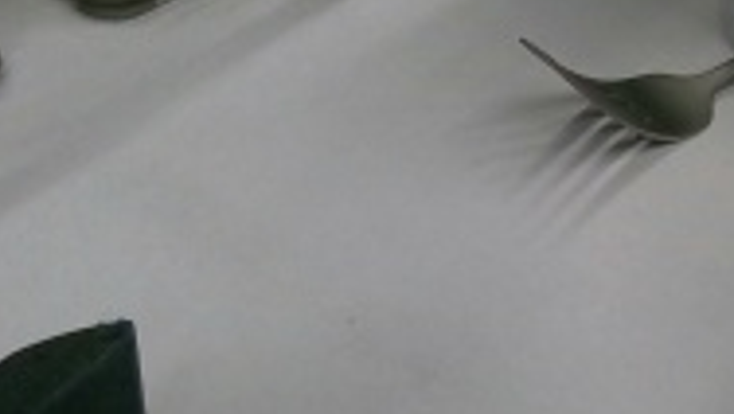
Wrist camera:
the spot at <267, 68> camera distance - 0.208 m
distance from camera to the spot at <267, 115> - 0.196 m
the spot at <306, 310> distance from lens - 0.158 m
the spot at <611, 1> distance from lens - 0.238 m
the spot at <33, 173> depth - 0.180 m
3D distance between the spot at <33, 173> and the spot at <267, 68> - 0.058 m
